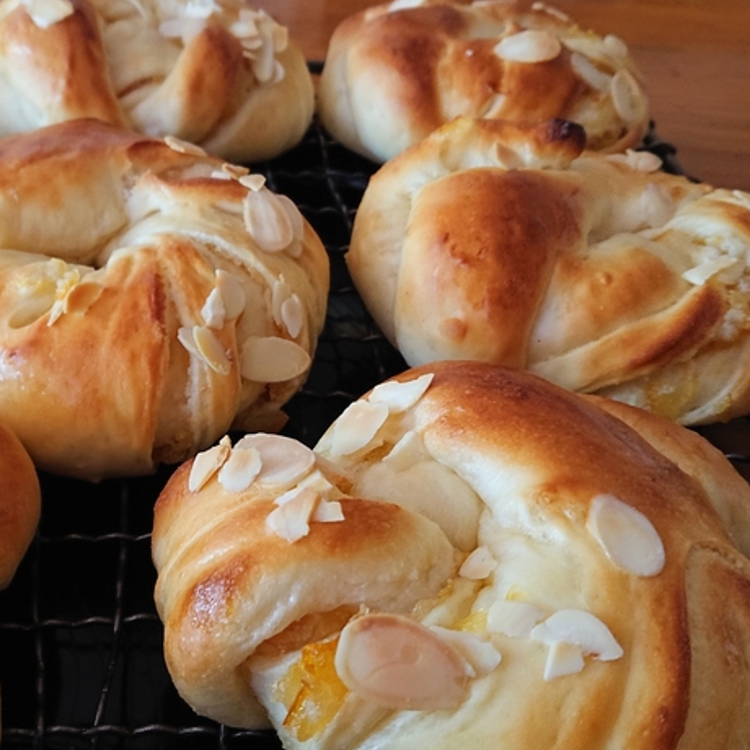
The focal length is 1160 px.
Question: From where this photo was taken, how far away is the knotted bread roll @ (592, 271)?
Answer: about 0.237 m

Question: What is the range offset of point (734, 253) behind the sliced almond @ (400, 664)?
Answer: about 0.083 m

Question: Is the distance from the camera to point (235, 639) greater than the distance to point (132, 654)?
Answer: no

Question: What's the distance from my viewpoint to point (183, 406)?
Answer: about 0.223 m

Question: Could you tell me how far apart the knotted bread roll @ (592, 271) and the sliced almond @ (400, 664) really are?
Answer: about 0.110 m

